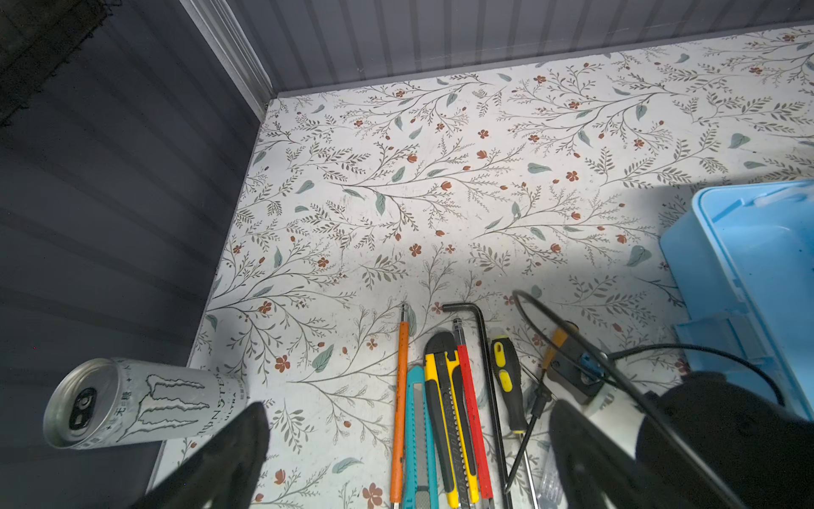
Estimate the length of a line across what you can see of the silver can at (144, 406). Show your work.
Actual span ≈ 6.1 cm
Edges: (139, 360), (148, 441)
Span in the image = sqrt((148 - 139)^2 + (441 - 360)^2) = 81 px
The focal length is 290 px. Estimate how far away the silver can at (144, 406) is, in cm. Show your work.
Distance from the camera = focal length * actual span / span in the image = 290 * 6.1 / 81 = 21.8 cm
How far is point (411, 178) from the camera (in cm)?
43.1
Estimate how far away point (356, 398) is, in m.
0.315
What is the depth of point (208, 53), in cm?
47.9
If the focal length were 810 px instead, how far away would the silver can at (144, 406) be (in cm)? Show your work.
Distance from the camera = focal length * actual span / span in the image = 810 * 6.1 / 81 = 61.0 cm
